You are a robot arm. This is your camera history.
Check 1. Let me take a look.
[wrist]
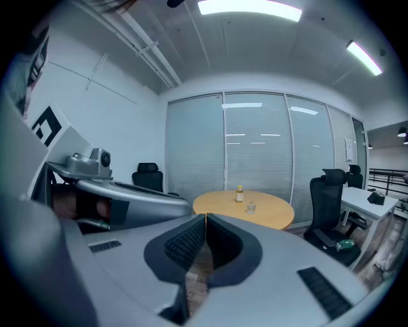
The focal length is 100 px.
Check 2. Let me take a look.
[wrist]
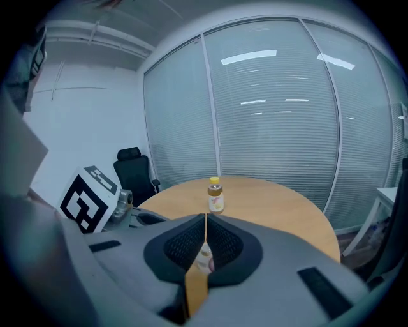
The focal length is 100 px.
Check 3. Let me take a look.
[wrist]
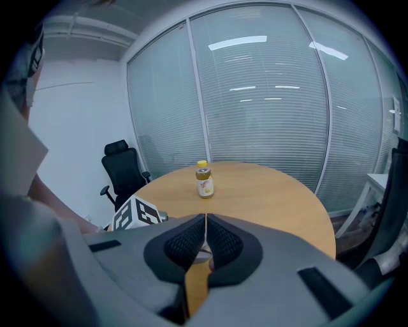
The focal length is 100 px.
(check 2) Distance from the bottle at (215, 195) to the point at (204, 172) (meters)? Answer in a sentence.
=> Going straight from the point at (204, 172) to the bottle at (215, 195) covers 0.62 m.
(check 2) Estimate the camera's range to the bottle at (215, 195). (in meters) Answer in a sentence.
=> The estimated depth of the bottle at (215, 195) from the camera is 0.40 m.
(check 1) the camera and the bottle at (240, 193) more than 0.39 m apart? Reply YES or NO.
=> YES
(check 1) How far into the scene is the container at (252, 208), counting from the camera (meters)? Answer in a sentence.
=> From the lens, the container at (252, 208) is about 0.68 m away.
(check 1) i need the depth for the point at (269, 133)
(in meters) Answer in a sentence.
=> The camera is separated from the point at (269, 133) by 1.29 m.
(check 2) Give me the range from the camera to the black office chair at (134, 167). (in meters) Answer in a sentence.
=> The distance between the lens and the black office chair at (134, 167) is 1.22 m.
